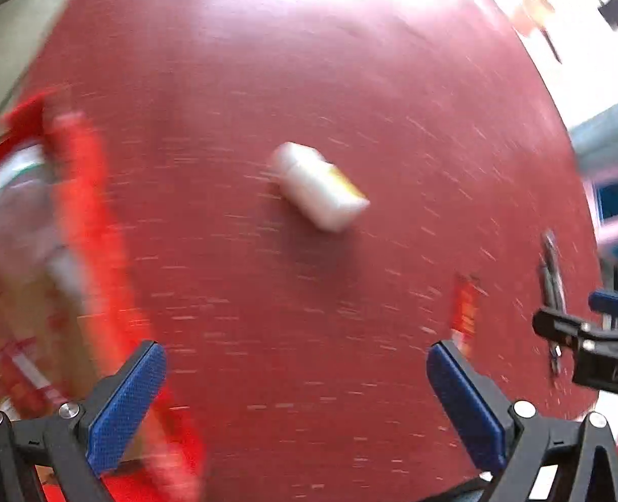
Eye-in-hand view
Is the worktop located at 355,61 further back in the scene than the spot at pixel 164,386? yes
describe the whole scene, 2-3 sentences A dark red tabletop fills most of the view, with a white cylindrical bottle-like object near the middle and a blurry open red container holding mixed items on the left. A small red object and some slim dark items are on the right side. Black gripper parts with blue pads come in along the bottom and right edges.
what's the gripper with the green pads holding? The pads are blue, not green, and nothing is between the fingers.
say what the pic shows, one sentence A wrist-camera view of a dark red surface with a small white bottle-like object on or above it, an open red container at the left and black gripper fingers with blue pads at the bottom.
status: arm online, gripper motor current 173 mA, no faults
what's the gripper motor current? The gripper motor current is 173 mA.
